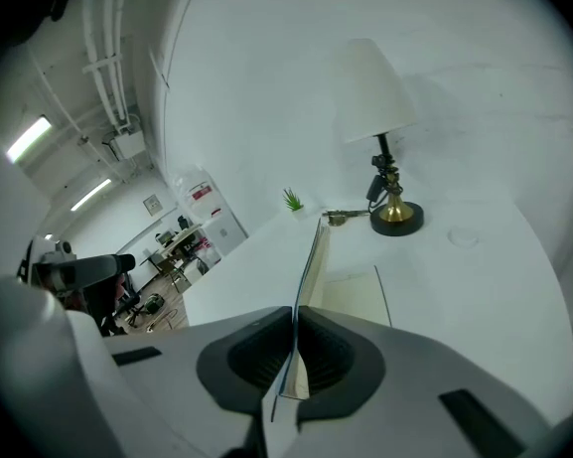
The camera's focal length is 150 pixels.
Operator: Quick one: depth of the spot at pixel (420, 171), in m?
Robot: 0.286 m
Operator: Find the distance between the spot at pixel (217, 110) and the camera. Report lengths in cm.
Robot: 65.4 cm
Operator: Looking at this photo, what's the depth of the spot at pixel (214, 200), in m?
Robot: 1.272 m
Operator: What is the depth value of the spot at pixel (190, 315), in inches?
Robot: 14.9 in
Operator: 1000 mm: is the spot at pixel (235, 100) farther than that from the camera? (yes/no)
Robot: no
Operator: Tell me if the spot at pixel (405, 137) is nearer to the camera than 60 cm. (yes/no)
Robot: yes
